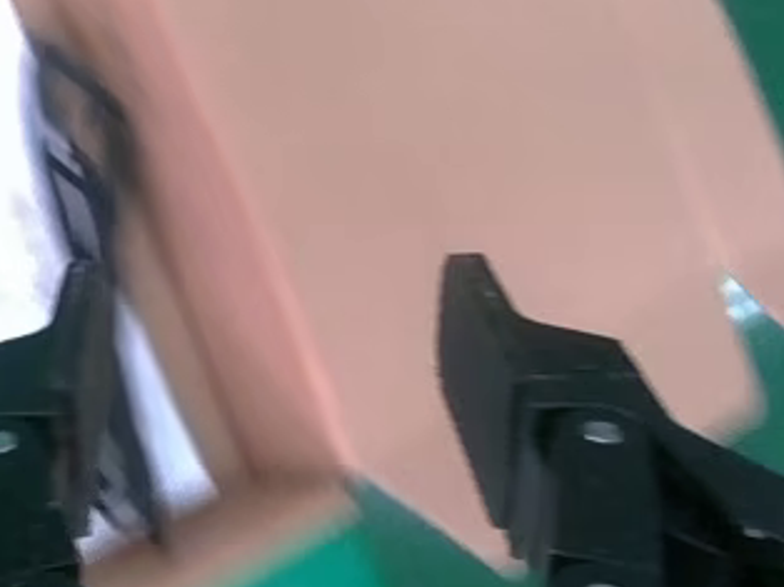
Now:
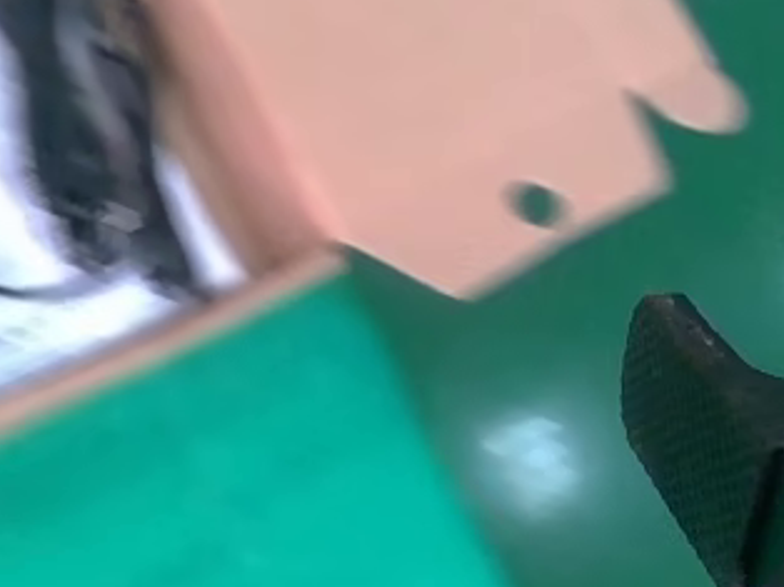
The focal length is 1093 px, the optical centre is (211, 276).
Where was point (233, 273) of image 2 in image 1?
[199, 481]
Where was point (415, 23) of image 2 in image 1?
[480, 166]
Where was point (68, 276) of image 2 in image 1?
out of view
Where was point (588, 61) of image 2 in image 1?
[682, 228]
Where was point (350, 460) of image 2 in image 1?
out of view
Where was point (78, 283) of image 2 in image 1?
out of view
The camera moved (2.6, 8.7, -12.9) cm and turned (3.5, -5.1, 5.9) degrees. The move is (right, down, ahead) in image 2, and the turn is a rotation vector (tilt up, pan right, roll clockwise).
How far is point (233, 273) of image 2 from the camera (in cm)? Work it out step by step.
In image 1: (199, 481)
Lens distortion: small
With the camera's turn undone = (199, 481) rotated by (-3.5, 5.1, -5.9) degrees = (322, 547)
Disparity in y = 547 − 273 = 274 px
Pixels from centre = 547 − 276 = 271 px
Depth = (focal length × move down − pixels from centre × move ahead) / disparity = (1093 × 8.7 − 271 × (-12.9)) / 274 = (9509.1 − (-3495.9)) / 274 = 13005 / 274 = 47.5 cm
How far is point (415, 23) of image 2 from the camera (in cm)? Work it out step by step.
In image 1: (480, 166)
Lens distortion: small
With the camera's turn undone = (480, 166) rotated by (-3.5, 5.1, -5.9) degrees = (574, 198)
Disparity in y = 198 − 23 = 175 px
Pixels from centre = 198 − 276 = -78 px
Depth = (focal length × move down − pixels from centre × move ahead) / disparity = (1093 × 8.7 − (-78) × (-12.9)) / 175 = (9509.1 − 1006.2) / 175 = 8502.9 / 175 = 48.6 cm
